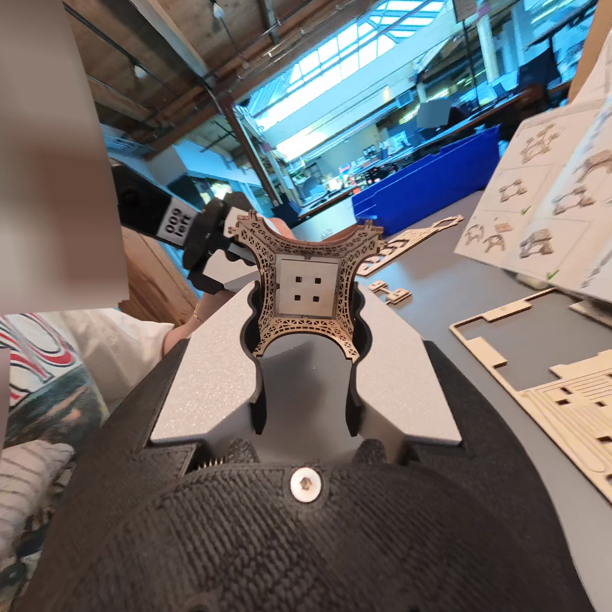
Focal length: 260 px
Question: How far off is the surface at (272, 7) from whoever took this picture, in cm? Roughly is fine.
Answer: About 339 cm

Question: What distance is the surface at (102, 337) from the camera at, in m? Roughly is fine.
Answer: About 0.37 m

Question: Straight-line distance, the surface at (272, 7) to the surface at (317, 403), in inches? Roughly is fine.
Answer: About 203 in

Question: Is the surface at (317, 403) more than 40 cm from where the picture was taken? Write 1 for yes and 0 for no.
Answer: 0

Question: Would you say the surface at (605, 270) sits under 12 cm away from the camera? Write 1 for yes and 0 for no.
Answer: 0

